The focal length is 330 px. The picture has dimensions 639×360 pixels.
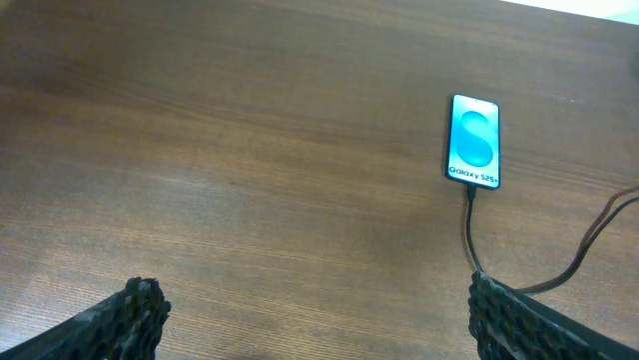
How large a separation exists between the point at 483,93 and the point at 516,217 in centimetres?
21.7

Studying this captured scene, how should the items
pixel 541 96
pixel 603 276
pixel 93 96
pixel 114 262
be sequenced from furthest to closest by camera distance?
pixel 541 96 > pixel 93 96 > pixel 603 276 > pixel 114 262

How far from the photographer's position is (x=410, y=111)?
1.644ft

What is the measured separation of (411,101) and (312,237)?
10.73 inches

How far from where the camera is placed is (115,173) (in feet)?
1.341

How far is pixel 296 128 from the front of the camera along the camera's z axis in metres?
0.466

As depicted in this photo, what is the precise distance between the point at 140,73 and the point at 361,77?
1.113 feet

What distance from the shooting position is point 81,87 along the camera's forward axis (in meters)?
0.461

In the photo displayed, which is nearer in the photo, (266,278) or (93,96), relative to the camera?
(266,278)

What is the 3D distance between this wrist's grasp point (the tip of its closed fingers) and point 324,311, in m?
0.290

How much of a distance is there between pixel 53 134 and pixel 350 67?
43.4cm

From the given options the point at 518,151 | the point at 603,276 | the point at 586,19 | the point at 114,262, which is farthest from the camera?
the point at 586,19

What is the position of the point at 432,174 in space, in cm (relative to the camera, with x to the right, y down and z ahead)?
(15.8, -0.9, 45.5)

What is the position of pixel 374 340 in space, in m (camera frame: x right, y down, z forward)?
(0.060, 0.175, 0.355)

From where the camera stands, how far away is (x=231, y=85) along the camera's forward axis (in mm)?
489

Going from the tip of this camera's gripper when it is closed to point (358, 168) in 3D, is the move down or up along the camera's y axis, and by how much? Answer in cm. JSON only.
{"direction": "up", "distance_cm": 5.0}

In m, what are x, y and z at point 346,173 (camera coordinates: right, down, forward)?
(0.036, -0.010, 0.443)

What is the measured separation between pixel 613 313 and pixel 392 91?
40.9 centimetres

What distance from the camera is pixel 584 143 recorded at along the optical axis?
510mm

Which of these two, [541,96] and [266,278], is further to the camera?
[541,96]

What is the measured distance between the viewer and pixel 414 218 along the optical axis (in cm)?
42.3

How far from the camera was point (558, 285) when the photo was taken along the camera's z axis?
1.322 feet

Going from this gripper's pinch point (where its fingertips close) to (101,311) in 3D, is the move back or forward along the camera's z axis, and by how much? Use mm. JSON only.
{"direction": "back", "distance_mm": 25}

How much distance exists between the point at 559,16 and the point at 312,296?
0.736m

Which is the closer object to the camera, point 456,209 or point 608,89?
point 456,209

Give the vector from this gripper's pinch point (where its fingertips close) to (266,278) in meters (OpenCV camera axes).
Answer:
(-0.061, 0.078, 0.276)

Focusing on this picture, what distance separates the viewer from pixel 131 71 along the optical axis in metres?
0.482
